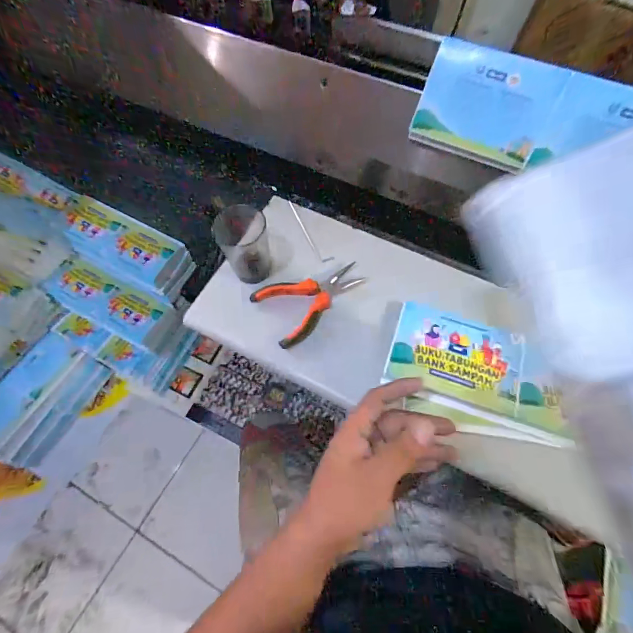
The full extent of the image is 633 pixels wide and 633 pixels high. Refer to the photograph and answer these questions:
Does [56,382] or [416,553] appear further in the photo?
[56,382]

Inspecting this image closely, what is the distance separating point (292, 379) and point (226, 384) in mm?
720

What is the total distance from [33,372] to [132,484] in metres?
0.422

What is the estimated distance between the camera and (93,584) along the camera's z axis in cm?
98.0

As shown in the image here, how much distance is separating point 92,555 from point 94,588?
7.7 cm

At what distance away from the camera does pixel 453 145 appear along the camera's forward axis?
0.504 m

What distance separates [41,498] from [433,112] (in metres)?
1.353

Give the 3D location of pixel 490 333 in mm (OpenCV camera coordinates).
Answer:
(218, 21, 469)

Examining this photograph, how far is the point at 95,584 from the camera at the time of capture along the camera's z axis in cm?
97.8

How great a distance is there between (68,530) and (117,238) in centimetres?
82.9

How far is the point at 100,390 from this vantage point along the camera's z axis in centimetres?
115.9

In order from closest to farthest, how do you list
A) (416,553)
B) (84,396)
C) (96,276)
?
(416,553)
(96,276)
(84,396)

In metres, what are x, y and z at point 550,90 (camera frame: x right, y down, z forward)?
(0.278, -0.268, 0.444)

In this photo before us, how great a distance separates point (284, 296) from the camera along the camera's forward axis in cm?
51.5

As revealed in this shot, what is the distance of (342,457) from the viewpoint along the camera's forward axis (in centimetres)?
30.1

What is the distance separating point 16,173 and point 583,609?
5.658ft

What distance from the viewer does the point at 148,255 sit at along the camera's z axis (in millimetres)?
890

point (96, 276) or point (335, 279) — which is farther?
point (96, 276)

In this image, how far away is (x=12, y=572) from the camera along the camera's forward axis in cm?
103.9

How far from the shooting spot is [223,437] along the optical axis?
1.108 metres

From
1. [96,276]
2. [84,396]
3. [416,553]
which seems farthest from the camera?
[84,396]

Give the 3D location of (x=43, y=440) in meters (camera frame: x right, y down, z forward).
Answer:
(-0.773, 0.352, 1.061)

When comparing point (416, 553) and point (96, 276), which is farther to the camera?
point (96, 276)
